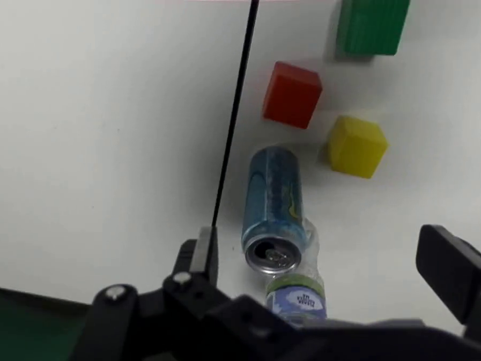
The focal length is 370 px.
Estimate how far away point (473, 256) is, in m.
0.13
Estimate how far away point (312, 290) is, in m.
0.42
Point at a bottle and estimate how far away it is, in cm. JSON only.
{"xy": [299, 302], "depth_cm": 39.9}
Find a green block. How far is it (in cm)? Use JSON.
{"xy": [373, 27], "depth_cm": 33.6}
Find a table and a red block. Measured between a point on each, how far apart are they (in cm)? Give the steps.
Table: at (66, 161), depth ~ 50.9 cm
Red block: at (293, 96), depth ~ 37.8 cm
Difference across the image ~ 30.1 cm
Depth difference = 50.9 - 37.8 = 13.1 cm
Total distance = sqrt(difference across the image**2 + depth difference**2) = sqrt(30.1**2 + 13.1**2) = 32.8 cm
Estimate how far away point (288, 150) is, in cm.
47.2
